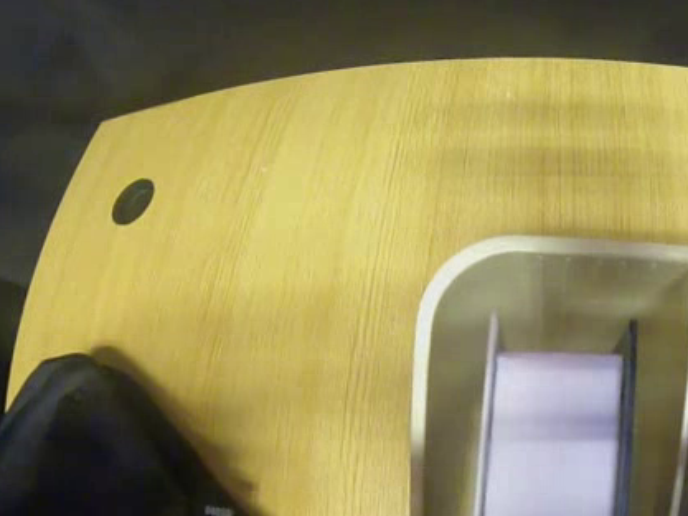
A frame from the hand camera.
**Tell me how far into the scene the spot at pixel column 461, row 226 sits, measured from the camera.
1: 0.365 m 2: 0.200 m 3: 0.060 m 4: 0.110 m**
1

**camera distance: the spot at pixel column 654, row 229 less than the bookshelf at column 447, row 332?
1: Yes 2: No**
2

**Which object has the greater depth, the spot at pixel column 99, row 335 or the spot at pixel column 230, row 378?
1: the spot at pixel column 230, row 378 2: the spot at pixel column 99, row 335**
2

